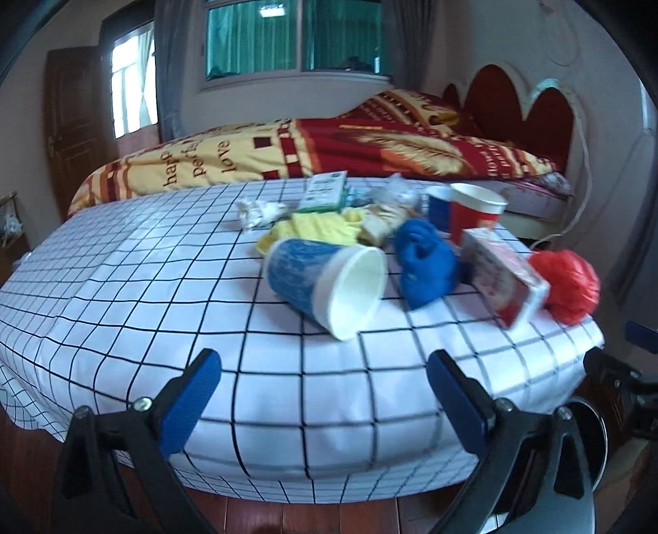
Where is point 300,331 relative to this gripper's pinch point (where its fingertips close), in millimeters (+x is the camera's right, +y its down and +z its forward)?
(-17, 6, 67)

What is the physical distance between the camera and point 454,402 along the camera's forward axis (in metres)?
0.079

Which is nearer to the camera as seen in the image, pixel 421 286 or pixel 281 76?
pixel 421 286

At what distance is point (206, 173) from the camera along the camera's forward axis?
551 mm

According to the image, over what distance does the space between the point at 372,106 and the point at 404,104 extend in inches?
10.75

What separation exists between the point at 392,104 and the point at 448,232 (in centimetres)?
142.0

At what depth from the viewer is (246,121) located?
1.652 metres

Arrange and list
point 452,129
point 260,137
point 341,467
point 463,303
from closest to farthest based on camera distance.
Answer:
1. point 341,467
2. point 463,303
3. point 260,137
4. point 452,129

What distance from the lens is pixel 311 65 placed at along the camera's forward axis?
1.466m

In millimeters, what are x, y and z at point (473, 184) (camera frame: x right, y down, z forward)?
(440, -280, 597)

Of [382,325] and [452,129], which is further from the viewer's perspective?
[452,129]

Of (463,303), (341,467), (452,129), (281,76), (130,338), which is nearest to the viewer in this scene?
(341,467)

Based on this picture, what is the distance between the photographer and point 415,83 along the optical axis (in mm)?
1439

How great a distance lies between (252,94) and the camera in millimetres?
1529

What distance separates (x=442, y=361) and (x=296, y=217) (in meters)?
0.199

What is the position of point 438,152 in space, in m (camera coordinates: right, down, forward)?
(0.317, -0.347, 0.564)

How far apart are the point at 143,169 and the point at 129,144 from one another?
281.6 cm

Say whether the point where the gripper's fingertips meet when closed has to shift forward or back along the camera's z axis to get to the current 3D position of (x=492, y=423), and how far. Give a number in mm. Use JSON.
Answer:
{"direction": "back", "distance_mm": 74}

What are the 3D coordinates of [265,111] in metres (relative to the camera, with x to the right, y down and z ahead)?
(-0.436, -1.324, 1.622)

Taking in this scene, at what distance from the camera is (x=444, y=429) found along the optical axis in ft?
0.429

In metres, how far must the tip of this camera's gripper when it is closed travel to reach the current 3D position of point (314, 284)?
0.048

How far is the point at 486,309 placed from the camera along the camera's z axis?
0.207 meters

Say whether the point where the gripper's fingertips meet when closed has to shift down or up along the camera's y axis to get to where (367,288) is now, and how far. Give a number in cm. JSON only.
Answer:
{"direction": "up", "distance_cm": 2.8}

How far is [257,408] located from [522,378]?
0.666 feet

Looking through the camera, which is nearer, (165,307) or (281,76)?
(165,307)

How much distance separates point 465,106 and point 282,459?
76.62 inches

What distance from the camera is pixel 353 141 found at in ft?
1.839
